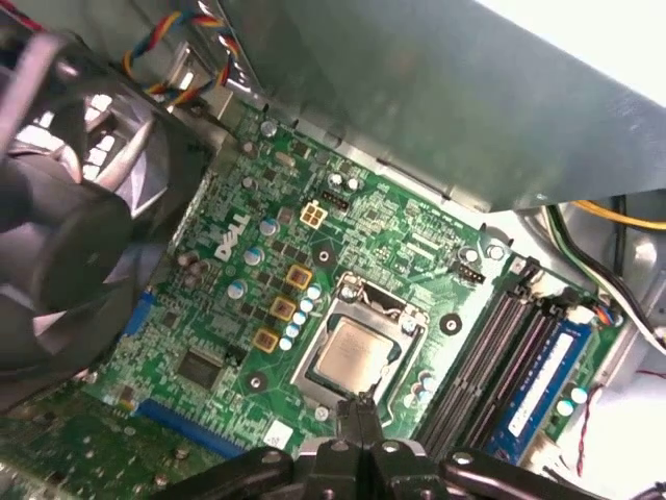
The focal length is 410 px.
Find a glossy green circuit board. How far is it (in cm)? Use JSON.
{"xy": [380, 233], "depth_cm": 21.3}
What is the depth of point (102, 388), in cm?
21.4
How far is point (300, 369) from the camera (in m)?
0.211
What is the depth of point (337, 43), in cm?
11.3
